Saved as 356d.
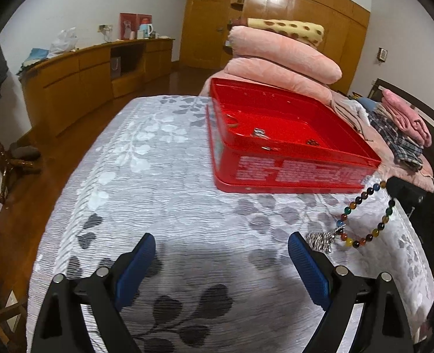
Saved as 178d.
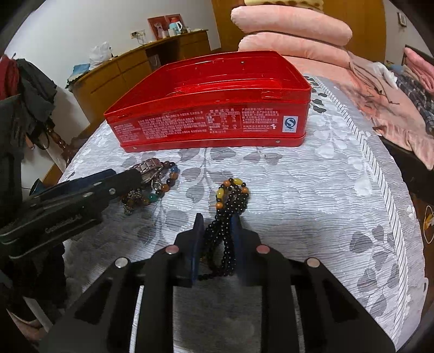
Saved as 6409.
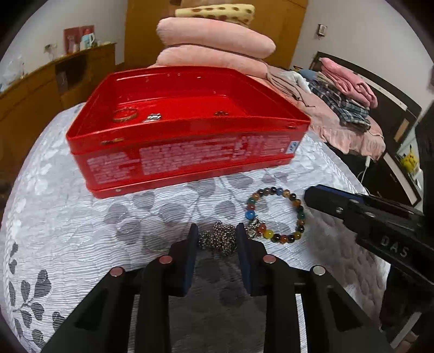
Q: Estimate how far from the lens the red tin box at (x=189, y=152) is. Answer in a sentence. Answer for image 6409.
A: The red tin box at (x=189, y=152) lies at roughly 13 cm from the camera.
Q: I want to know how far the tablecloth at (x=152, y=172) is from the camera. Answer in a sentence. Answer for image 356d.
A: From the look of it, the tablecloth at (x=152, y=172) is 19 cm from the camera.
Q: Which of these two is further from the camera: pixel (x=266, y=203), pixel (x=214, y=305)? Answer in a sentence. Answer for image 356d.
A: Between pixel (x=266, y=203) and pixel (x=214, y=305), the object deeper in the scene is pixel (x=266, y=203).
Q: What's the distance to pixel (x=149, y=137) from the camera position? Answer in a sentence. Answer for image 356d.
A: The camera is separated from pixel (x=149, y=137) by 24 cm.
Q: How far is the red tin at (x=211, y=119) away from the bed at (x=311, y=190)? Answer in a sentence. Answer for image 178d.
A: The red tin at (x=211, y=119) and the bed at (x=311, y=190) are 12 cm apart.
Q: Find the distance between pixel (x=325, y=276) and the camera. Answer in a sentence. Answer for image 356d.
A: Seen from the camera, pixel (x=325, y=276) lies at a depth of 6 cm.
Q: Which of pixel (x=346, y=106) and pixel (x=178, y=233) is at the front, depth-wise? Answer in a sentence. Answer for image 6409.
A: Checking pixel (x=346, y=106) against pixel (x=178, y=233), the one with less depth is pixel (x=178, y=233).
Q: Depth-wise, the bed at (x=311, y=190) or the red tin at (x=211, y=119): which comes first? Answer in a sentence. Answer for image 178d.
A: The nearer to the camera, of the bed at (x=311, y=190) and the red tin at (x=211, y=119), is the bed.
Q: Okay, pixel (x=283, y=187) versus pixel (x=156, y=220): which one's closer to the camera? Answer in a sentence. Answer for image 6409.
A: In the depth comparison of pixel (x=283, y=187) and pixel (x=156, y=220), the closer one is pixel (x=156, y=220).
